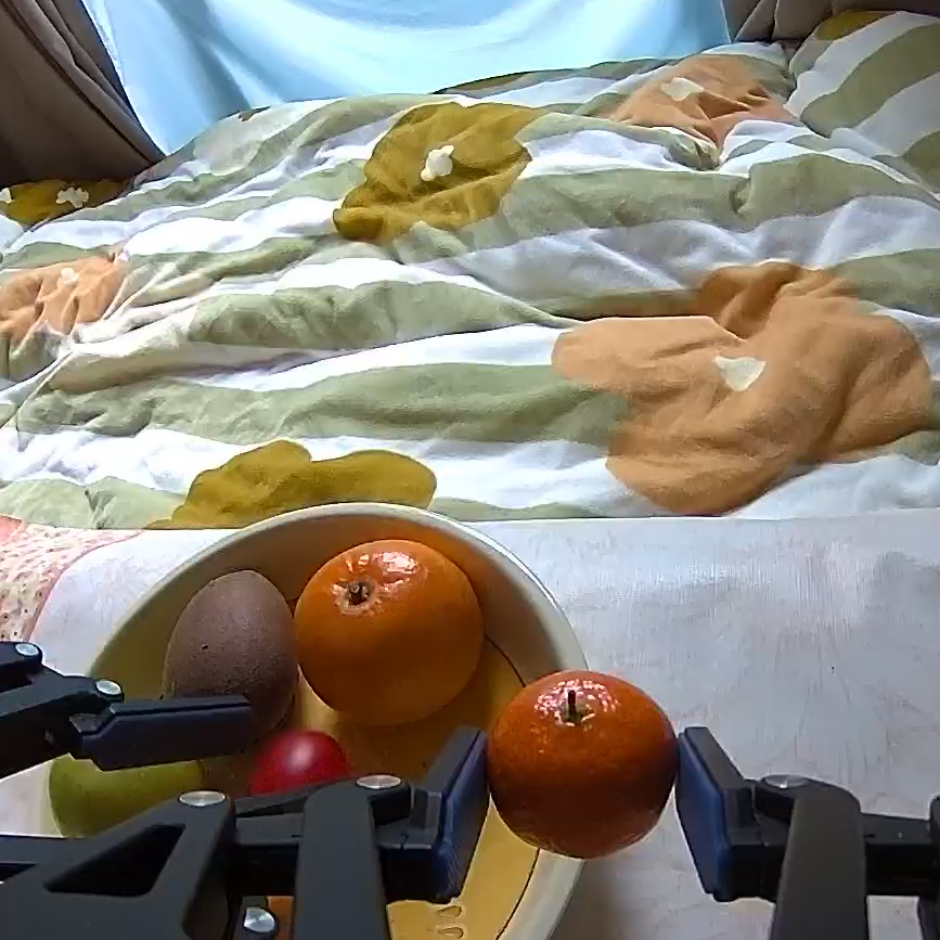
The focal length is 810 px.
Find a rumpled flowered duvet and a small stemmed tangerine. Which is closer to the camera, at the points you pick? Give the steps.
Rumpled flowered duvet: pixel (565, 323), depth ≈ 67.7 cm
Small stemmed tangerine: pixel (581, 757), depth ≈ 12.7 cm
Depths: 12.7 < 67.7
Closer to the camera: small stemmed tangerine
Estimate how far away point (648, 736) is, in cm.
13.1
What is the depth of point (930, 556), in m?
0.260
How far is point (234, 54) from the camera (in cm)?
123.0
